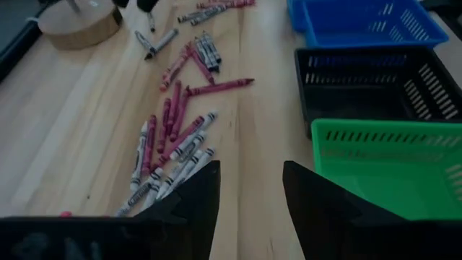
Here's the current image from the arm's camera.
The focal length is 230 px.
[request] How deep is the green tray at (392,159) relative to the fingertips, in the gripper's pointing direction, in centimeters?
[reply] Looks like 12.2 centimeters.
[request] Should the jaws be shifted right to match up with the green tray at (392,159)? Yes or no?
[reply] yes
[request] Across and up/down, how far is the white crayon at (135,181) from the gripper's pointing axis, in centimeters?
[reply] The alignment correction needed for the white crayon at (135,181) in the gripper frame is 11.5 centimeters to the left and 8.1 centimeters down.
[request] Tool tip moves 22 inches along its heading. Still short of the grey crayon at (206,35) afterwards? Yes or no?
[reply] no
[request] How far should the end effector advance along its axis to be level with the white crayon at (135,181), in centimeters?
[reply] Roughly 12.1 centimeters ahead of the tips.
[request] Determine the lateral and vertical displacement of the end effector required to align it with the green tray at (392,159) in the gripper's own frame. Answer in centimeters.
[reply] To line the gripper up with the green tray at (392,159) in its own frame, it should move 15.6 centimeters to the right and 5.5 centimeters down.
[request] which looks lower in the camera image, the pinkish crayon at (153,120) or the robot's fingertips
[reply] In the camera image, the robot's fingertips appear lower than the pinkish crayon at (153,120).
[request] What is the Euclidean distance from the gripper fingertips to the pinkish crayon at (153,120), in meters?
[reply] Close to 0.221 meters.
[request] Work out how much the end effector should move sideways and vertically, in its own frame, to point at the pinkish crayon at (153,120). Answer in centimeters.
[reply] The in-plane displacement from the gripper axis to the pinkish crayon at (153,120) amounts to 11.2 centimeters to the left and 3.3 centimeters down.
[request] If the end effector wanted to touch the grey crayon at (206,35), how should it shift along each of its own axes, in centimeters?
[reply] The hand-frame displacement from the fingertips to the grey crayon at (206,35) is 5.6 centimeters to the left, 7.3 centimeters up and 32.9 centimeters forward.
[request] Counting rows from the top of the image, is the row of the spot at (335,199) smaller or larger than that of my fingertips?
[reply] The row number is larger for the spot at (335,199).
